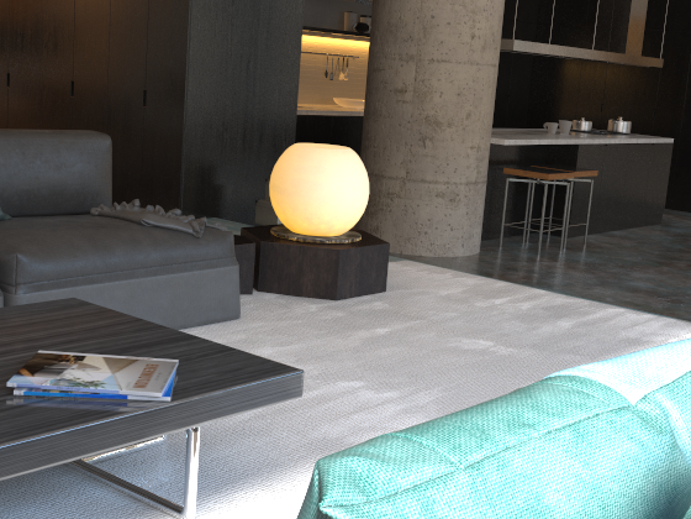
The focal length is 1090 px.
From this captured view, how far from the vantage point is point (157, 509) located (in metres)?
2.52

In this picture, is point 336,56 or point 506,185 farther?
point 336,56

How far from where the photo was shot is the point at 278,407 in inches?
131

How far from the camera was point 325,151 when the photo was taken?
491 centimetres

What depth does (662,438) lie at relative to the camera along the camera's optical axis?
3.05ft

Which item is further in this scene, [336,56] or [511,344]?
[336,56]

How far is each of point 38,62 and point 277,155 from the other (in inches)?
69.2

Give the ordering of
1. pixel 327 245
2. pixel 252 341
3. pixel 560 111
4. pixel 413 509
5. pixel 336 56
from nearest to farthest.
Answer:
1. pixel 413 509
2. pixel 252 341
3. pixel 327 245
4. pixel 336 56
5. pixel 560 111

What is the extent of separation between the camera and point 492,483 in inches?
31.8

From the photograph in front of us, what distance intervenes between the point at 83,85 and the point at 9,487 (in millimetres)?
5038

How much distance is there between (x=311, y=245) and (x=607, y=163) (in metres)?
6.59

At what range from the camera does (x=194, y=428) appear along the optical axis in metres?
2.41

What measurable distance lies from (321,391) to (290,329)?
0.78 meters

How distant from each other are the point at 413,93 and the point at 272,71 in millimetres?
1794

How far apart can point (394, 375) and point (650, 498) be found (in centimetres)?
285

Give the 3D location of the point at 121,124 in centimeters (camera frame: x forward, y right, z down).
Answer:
(703, -142, -86)

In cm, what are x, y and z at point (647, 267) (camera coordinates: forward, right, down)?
(912, 254, 7)

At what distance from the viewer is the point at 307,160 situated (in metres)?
4.88

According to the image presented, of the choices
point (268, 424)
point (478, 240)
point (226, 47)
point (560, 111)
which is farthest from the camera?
point (560, 111)

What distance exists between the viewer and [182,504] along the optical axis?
8.39 ft

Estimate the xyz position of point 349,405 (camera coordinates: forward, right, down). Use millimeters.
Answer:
(3390, 14, 453)

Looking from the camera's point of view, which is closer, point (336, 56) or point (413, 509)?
point (413, 509)

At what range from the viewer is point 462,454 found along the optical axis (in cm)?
83
